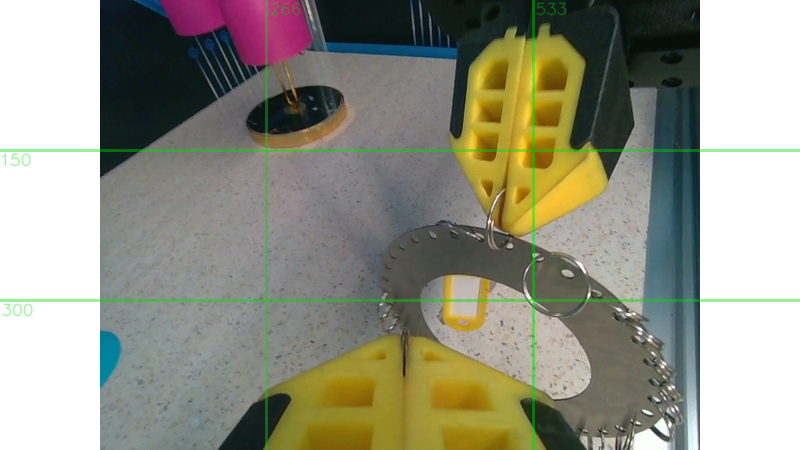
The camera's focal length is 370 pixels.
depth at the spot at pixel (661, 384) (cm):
12.7
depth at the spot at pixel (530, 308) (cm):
29.8
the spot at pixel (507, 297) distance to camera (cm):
30.9
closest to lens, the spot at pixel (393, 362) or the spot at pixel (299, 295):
spot at pixel (393, 362)
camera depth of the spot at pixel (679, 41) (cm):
12.3
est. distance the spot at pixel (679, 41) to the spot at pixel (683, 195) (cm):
31.4
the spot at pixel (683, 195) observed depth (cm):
36.8
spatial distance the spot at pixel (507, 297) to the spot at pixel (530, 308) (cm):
2.1
